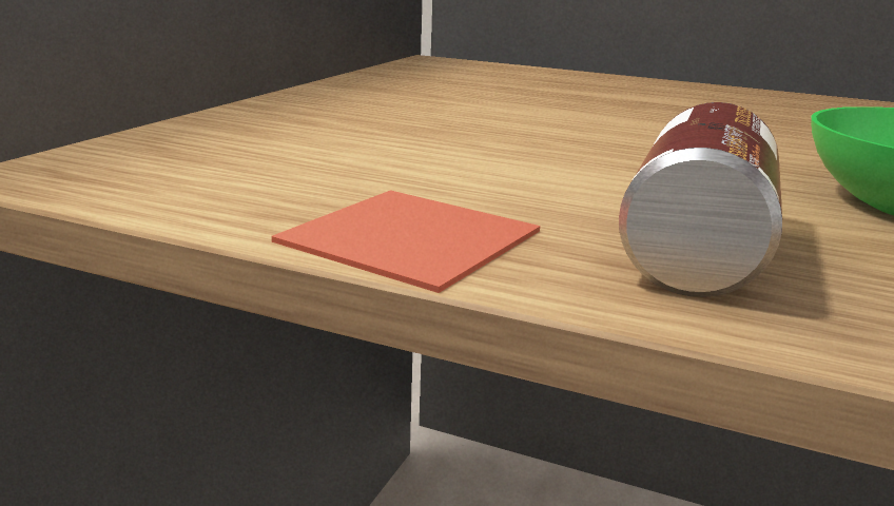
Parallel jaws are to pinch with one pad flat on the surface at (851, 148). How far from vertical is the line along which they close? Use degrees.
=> 76
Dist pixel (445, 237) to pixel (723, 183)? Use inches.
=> 5.3
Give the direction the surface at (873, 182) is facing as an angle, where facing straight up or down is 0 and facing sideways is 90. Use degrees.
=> 54
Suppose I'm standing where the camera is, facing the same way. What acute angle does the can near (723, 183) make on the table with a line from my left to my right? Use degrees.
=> 69
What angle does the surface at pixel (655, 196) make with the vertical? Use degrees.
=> 0
